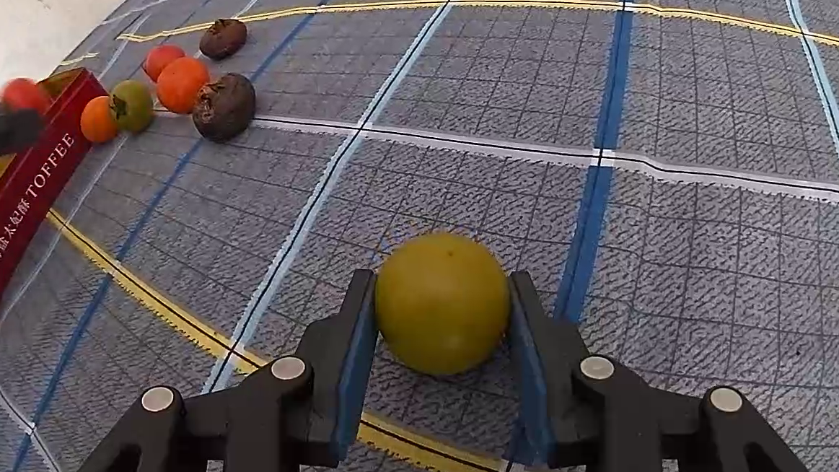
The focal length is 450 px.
I'm wondering whether the yellow-green fruit at pixel [441, 290] is less wide than 10 millimetres. Yes or no?
no
